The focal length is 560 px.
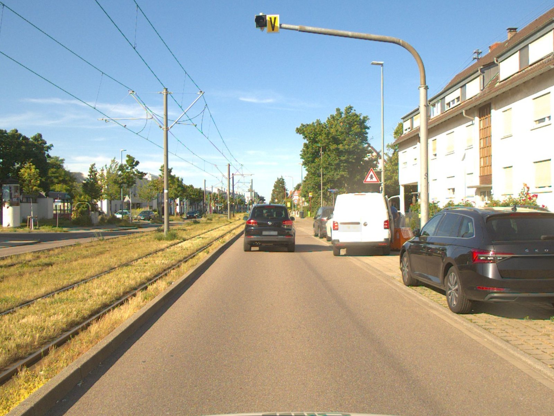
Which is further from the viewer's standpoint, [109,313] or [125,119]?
[125,119]

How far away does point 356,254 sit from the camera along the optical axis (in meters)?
18.0

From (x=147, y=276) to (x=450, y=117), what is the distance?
26.7 metres

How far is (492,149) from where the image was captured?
2971 cm

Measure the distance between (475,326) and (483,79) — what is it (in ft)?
91.1

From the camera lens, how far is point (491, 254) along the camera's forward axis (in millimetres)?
7339

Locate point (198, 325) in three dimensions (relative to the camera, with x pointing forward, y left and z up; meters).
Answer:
(7.27, 1.01, -1.45)

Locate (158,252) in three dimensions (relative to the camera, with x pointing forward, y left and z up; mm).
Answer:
(19619, 4160, -1484)

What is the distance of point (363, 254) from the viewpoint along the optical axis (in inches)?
717

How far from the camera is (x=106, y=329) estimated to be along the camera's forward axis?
7030 mm

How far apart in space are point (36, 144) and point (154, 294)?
50113mm

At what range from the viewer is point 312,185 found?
6861 centimetres

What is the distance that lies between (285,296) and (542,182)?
762 inches

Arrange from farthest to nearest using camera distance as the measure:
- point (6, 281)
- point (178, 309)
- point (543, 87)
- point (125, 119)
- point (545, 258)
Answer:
point (125, 119) > point (543, 87) > point (6, 281) > point (178, 309) > point (545, 258)

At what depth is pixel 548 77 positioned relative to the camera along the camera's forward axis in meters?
24.0

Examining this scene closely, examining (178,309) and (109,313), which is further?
(178,309)

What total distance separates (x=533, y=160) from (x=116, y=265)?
760 inches

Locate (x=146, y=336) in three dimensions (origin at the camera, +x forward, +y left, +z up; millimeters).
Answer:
(6810, 1580, -1483)

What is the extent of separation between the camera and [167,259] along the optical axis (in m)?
16.5

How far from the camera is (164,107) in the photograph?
27.8m

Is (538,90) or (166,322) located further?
(538,90)

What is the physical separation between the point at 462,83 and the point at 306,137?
35.0 meters

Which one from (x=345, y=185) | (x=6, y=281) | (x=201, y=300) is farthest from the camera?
(x=345, y=185)
